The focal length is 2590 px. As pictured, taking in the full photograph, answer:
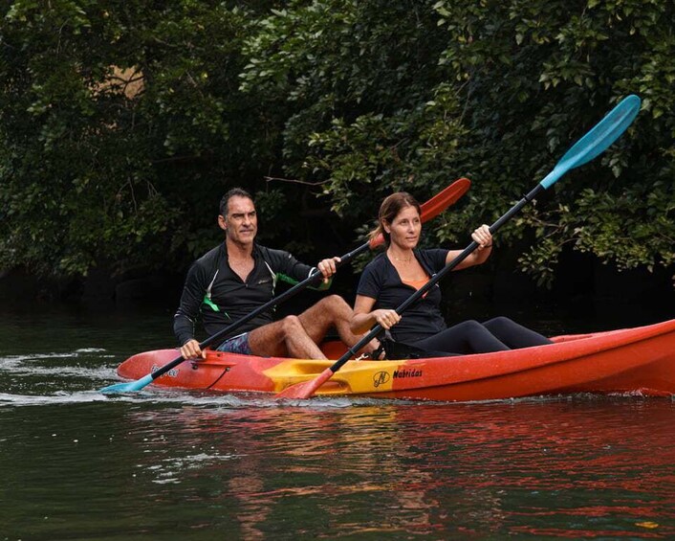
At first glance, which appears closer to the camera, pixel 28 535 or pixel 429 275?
pixel 28 535

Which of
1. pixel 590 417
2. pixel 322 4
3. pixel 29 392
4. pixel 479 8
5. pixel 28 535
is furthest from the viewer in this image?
pixel 322 4

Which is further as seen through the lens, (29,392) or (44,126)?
(44,126)

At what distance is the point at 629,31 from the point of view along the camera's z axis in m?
19.9

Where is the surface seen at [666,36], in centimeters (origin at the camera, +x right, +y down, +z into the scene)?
(251, -178, 1973)

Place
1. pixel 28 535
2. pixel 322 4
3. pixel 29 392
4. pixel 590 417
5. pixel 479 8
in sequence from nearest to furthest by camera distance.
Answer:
1. pixel 28 535
2. pixel 590 417
3. pixel 29 392
4. pixel 479 8
5. pixel 322 4

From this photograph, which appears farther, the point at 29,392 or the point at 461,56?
the point at 461,56

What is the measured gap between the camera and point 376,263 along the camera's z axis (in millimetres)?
14922

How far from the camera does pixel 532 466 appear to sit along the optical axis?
416 inches

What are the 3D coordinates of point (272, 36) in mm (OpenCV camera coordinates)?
(-650, -2350, 26078)

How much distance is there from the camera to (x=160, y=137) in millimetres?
32312

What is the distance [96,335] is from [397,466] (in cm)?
1735

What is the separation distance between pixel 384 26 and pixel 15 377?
6.90 metres

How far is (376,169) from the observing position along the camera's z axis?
24.7 meters

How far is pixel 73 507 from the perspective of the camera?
9.54 metres

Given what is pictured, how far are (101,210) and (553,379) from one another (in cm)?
1770

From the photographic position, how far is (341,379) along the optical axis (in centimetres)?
1494

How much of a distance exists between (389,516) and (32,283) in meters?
40.7

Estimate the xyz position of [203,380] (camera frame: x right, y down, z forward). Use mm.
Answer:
(-852, 697, 16422)

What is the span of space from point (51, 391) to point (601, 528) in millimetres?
8997

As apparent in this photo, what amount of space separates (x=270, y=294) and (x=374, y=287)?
6.60 ft

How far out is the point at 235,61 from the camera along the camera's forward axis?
30.6 meters

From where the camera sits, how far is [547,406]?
13859mm
